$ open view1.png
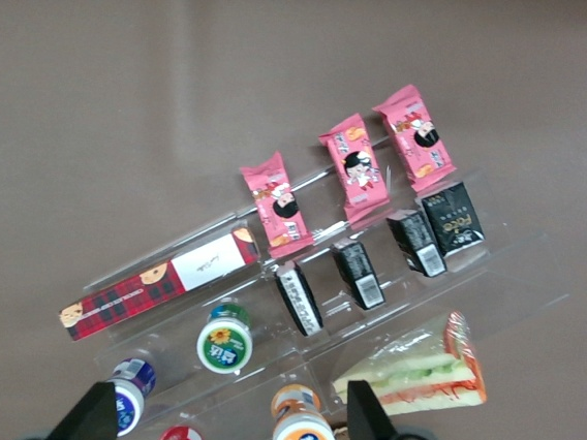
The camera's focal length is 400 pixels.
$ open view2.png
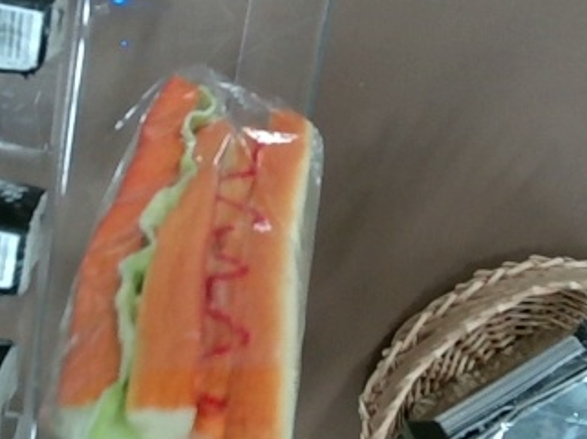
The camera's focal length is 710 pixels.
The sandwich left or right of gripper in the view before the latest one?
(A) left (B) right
(B)
